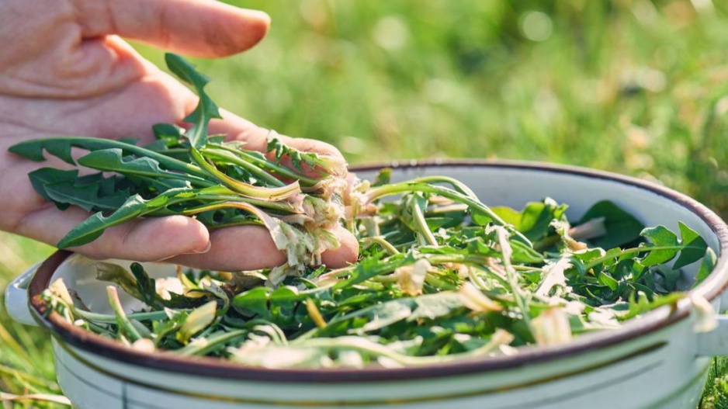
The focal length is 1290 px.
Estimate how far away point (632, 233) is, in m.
0.612
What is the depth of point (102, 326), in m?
0.529
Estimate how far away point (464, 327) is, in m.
0.482
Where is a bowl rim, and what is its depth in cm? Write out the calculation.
Position in the image: (414, 371)
Opposite edges: (39, 322), (723, 268)
Span in pixels = sqrt((723 - 39)^2 + (322 - 268)^2) = 686 px
Actual span: about 23.4 cm
Depth = focal length * actual span / span in pixels = 1290 * 23.4 / 686 = 44.0 cm
